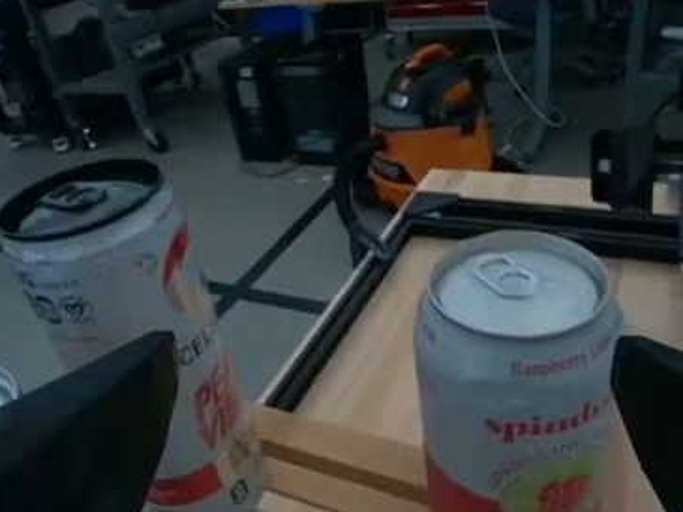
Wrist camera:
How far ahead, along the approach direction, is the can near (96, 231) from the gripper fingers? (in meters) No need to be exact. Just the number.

0.08

